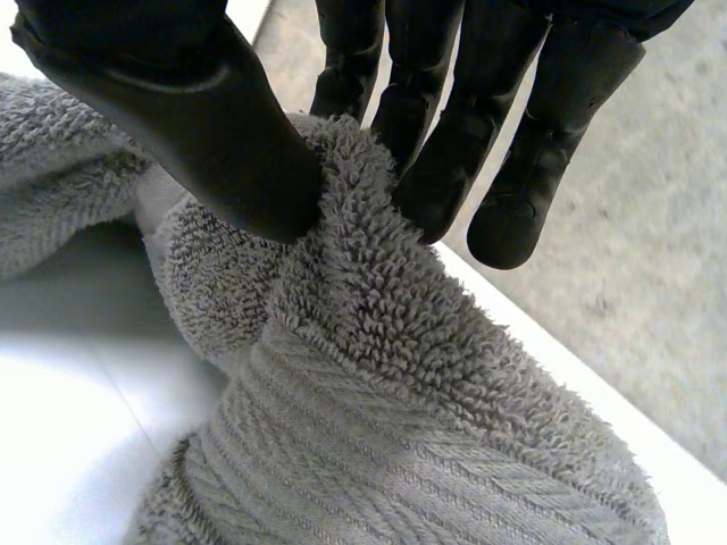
How far away does pixel (618, 211) sit from the point where this was shot?
A) 56 centimetres
B) 31 centimetres
C) 103 centimetres
D) 17 centimetres
-> A
How far away does pixel (671, 215) sit from the point where this was shot?
A) 53 centimetres
B) 25 centimetres
C) 113 centimetres
-> A
How far away does pixel (705, 419) sit from the point where this was shot?
A) 162 centimetres
B) 53 centimetres
C) 112 centimetres
D) 77 centimetres
-> B
How far away does pixel (656, 73) sit from the point where this was shot?
A) 93 centimetres
B) 17 centimetres
C) 53 centimetres
D) 30 centimetres
-> C
How far away does pixel (587, 150) sit from the point where this was shot?
A) 16 centimetres
B) 30 centimetres
C) 8 centimetres
D) 58 centimetres
-> D
How far away does pixel (663, 438) sit from the point where this was shot?
A) 32 centimetres
B) 54 centimetres
-> B
Pixel (656, 73) and pixel (705, 419): distance?
A) 42 centimetres
B) 72 centimetres
-> A
how far is pixel (663, 438) from pixel (618, 211) in real life
A) 14 centimetres
B) 28 centimetres
-> B
